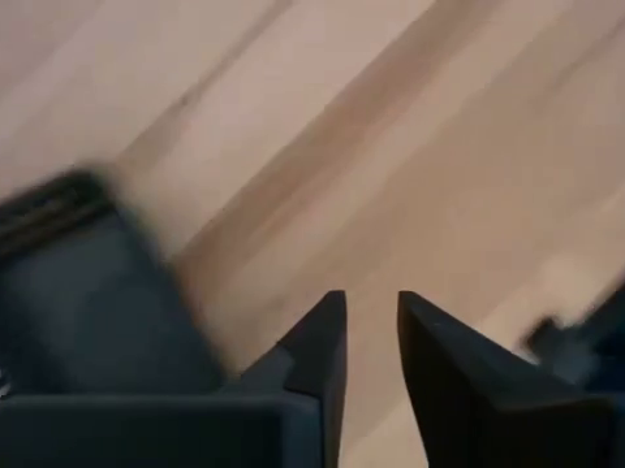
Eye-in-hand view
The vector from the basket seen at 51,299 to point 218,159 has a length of 10.0 centimetres.
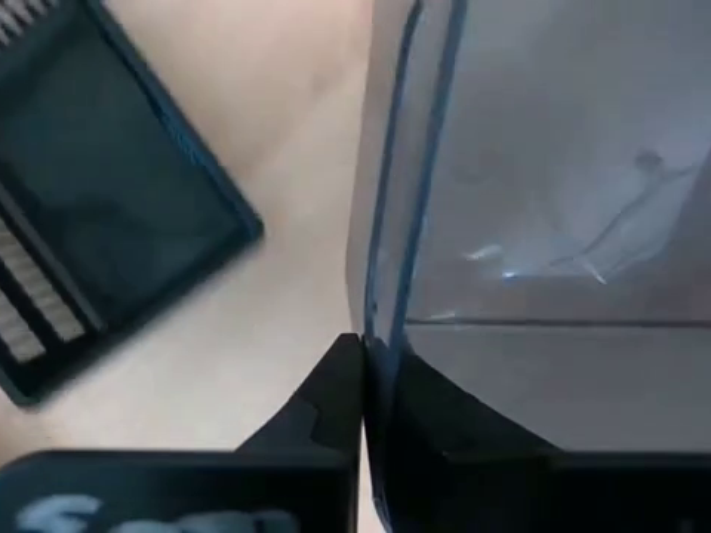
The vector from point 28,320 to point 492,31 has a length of 21.7 centimetres.
